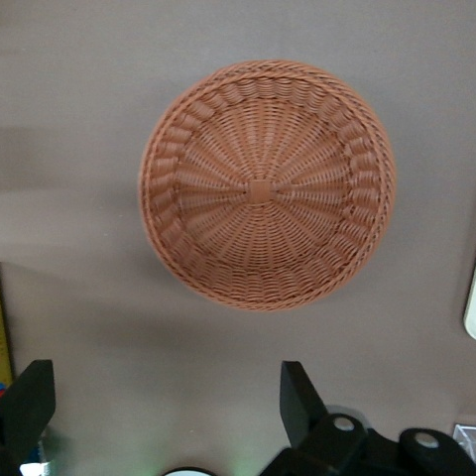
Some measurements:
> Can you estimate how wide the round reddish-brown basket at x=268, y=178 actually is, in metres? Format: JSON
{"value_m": 0.288}
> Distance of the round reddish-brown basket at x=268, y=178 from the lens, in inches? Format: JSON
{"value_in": 18.8}
